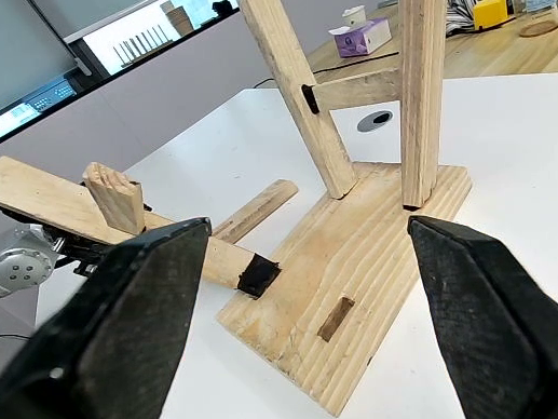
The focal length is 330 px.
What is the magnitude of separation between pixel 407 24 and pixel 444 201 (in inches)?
5.82

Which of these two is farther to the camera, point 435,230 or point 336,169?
point 336,169

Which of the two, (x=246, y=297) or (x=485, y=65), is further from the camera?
(x=485, y=65)

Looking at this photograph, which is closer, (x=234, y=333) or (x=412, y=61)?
(x=412, y=61)

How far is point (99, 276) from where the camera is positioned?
66 mm

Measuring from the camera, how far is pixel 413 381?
0.663 feet

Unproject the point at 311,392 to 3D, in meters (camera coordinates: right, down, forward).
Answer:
(0.022, 0.121, 0.214)

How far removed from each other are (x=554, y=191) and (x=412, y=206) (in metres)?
0.11

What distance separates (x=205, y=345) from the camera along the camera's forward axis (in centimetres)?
31.4

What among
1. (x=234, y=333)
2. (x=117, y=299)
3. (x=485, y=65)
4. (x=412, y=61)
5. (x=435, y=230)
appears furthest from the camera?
(x=485, y=65)

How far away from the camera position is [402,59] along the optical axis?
0.702 ft

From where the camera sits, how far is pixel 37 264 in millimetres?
344

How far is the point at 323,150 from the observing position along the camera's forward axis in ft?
1.03

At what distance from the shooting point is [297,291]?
275 mm

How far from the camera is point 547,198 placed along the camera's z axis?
25.2cm

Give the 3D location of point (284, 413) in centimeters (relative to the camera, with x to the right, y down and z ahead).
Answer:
(0.4, 14.3, 22.9)

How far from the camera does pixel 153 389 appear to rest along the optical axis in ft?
0.23

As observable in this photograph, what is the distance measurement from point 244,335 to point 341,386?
91 mm

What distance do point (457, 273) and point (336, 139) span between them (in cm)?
26.2

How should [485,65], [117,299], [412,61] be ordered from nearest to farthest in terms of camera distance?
[117,299] → [412,61] → [485,65]

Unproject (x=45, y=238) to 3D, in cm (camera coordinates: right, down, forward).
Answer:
(-22.1, 2.7, 33.1)

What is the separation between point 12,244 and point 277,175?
1.082 feet

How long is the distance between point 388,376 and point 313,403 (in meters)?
0.06
